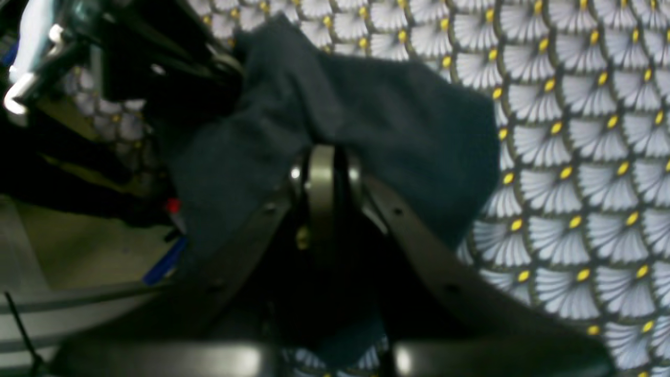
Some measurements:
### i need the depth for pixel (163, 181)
Somewhere near 22.8 cm.

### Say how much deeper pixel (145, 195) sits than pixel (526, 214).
by 7.1 cm

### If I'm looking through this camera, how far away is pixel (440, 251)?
6.7 cm or so.

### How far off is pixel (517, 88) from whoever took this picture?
Estimated at 17.5 cm.

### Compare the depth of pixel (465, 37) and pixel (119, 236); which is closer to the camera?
It looks like pixel (465, 37) is nearer.

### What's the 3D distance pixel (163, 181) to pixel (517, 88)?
26.1 cm or so.

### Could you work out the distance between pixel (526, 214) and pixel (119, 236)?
approx 140.6 cm

